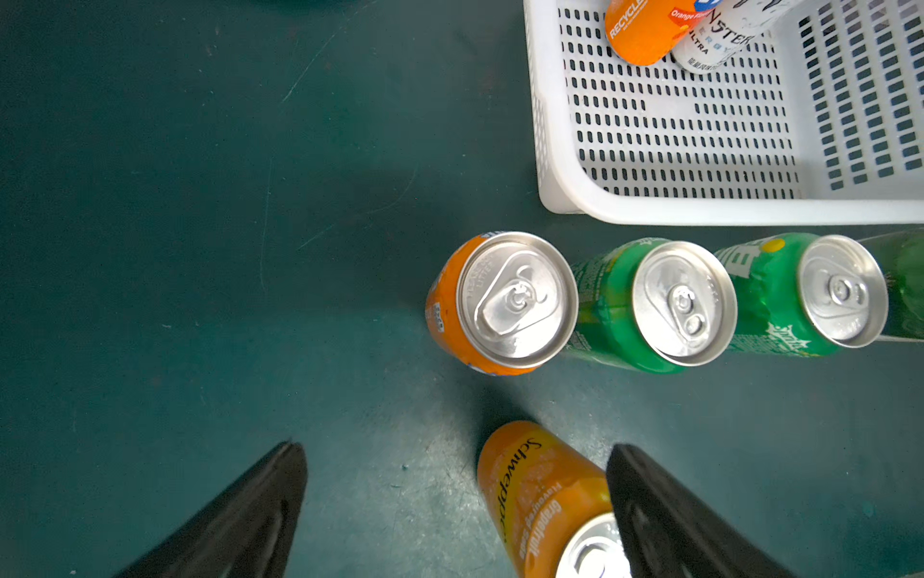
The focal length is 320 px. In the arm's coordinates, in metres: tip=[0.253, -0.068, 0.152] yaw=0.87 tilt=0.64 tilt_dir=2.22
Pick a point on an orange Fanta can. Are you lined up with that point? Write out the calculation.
Orange Fanta can: at (646, 25)
Where the gripper would land if lowered vertically: (426, 386)
Error right in the image ≈ 0.170 m
Error up in the image ≈ 0.260 m
Image right, in the arm's axes = (cos(yaw), sin(yaw)) = (cos(0.87), sin(0.87)) = (0.645, 0.764)
Image up, in the arm's axes = (-sin(yaw), cos(yaw)) = (-0.764, 0.645)
Move = error right × image right + error up × image up = 0.170 × (0.645, 0.764) + 0.260 × (-0.764, 0.645) = (-0.089, 0.298) m
New position = tip + move = (0.253, -0.068) + (-0.089, 0.298) = (0.164, 0.230) m
Length of the move = √((-0.089)² + 0.298²) = 0.311 m
Lined up (within 0.02 m)? 0.311 ≥ 0.02, so no
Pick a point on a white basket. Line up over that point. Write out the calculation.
White basket: at (662, 145)
Where the gripper would land if lowered vertically: (426, 386)
Error right in the image ≈ 0.208 m
Error up in the image ≈ 0.188 m
Image right, in the arm's axes = (cos(yaw), sin(yaw)) = (cos(0.87), sin(0.87)) = (0.645, 0.764)
Image up, in the arm's axes = (-sin(yaw), cos(yaw)) = (-0.764, 0.645)
Move = error right × image right + error up × image up = 0.208 × (0.645, 0.764) + 0.188 × (-0.764, 0.645) = (-0.009, 0.280) m
New position = tip + move = (0.253, -0.068) + (-0.009, 0.280) = (0.244, 0.212) m
Length of the move = √((-0.009)² + 0.280²) = 0.280 m
Lined up already (within 0.02 m)? 0.280 ≥ 0.02, so no
